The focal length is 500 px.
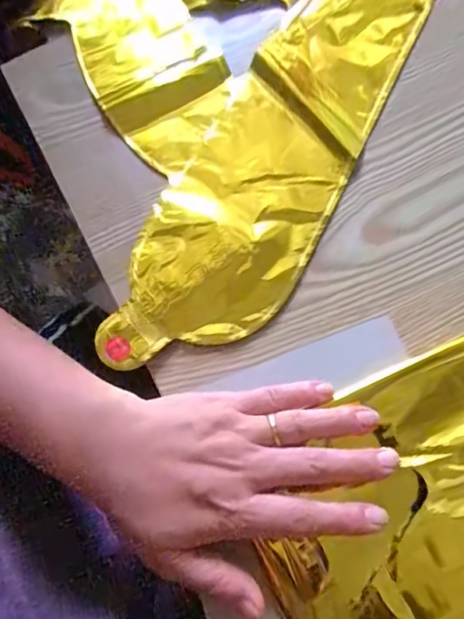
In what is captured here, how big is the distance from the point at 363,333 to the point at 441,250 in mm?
79

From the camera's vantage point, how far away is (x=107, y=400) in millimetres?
263

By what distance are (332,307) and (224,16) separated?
0.246 metres

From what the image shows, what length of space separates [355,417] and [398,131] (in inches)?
8.11

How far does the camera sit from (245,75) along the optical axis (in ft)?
1.190

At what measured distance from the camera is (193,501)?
251 millimetres

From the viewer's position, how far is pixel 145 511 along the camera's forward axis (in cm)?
25.1

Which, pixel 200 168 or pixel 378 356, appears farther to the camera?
pixel 200 168

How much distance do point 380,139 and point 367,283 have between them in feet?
0.354

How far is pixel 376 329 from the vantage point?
1.006ft

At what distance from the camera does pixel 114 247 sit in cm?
33.8

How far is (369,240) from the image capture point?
327 millimetres

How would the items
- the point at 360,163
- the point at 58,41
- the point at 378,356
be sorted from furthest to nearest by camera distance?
the point at 58,41
the point at 360,163
the point at 378,356

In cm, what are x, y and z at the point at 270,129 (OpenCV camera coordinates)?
(2.7, -12.6, 35.5)

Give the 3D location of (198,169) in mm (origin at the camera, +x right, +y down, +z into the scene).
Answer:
(-23, -97, 352)

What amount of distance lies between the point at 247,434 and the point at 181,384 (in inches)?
2.36

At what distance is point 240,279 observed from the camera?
32.2cm

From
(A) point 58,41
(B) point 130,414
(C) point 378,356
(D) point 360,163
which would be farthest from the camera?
(A) point 58,41

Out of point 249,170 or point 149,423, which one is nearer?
point 149,423

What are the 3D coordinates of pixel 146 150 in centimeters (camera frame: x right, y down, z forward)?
(-6.0, -11.3, 36.2)

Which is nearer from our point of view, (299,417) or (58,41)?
(299,417)

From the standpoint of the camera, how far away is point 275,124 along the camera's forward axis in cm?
35.4

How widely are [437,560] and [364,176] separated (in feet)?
0.783
